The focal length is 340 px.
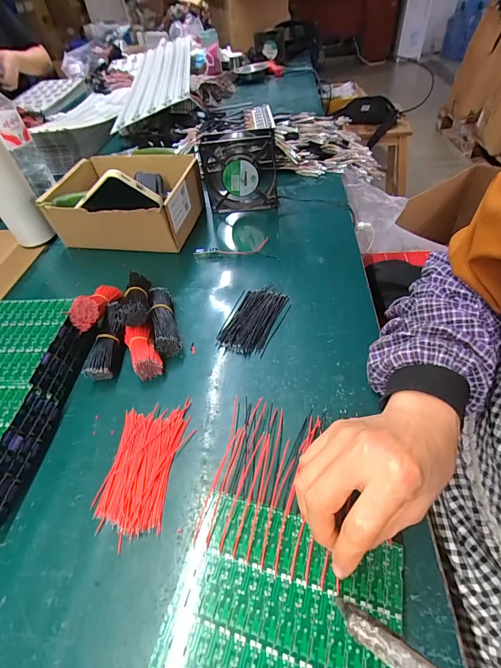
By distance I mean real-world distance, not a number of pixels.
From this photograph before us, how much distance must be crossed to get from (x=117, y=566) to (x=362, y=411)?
9.76 inches

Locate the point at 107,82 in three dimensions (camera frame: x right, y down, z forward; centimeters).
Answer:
(-50.8, -89.5, 120.4)

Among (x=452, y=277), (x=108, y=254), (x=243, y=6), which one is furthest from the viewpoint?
(x=243, y=6)

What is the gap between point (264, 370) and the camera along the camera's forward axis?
376 mm

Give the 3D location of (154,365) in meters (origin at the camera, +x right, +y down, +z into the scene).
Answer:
(-0.107, 0.036, 0.376)

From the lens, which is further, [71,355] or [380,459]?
[71,355]

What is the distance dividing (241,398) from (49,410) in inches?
7.93

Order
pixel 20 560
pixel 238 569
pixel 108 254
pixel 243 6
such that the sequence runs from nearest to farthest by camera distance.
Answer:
pixel 238 569 < pixel 20 560 < pixel 108 254 < pixel 243 6

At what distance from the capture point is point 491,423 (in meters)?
0.314

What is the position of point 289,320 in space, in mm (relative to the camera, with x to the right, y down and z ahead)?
(48, -17, 421)

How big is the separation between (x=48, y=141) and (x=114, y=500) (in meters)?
0.824

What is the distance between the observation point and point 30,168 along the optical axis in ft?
2.157

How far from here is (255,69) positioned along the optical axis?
1215 millimetres

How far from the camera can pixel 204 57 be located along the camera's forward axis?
44.78 inches

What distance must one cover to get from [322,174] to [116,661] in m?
0.727

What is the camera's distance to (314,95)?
3.458 feet

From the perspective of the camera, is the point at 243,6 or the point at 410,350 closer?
the point at 410,350

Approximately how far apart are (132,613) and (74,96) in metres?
1.634

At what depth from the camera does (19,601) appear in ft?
0.844

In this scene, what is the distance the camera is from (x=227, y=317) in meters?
0.432

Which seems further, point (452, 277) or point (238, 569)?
point (452, 277)

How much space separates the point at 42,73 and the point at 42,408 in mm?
1646

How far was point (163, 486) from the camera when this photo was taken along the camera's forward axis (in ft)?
0.987
